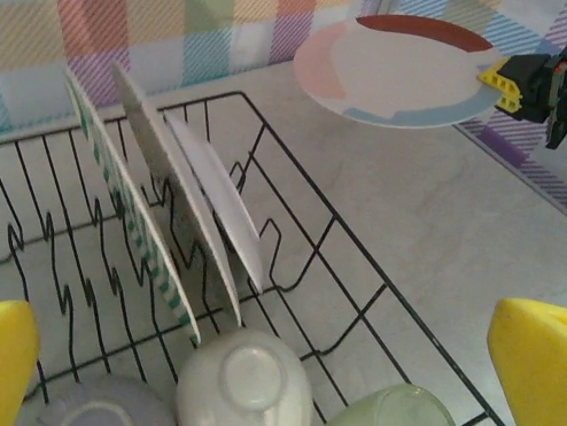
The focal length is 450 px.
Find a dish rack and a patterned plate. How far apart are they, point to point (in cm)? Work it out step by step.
Dish rack: pixel (26, 226), depth: about 50.0 cm
Patterned plate: pixel (396, 71), depth: about 55.5 cm
Offset in the image plane: about 46.6 cm
Depth offset = 55.5 - 50.0 = 5.5 cm
Distance = sqrt(offset in the image plane^2 + depth offset^2) = sqrt(46.6^2 + 5.5^2) = 46.9 cm
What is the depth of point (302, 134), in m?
0.68
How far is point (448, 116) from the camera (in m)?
0.47
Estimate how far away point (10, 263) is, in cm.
46.7
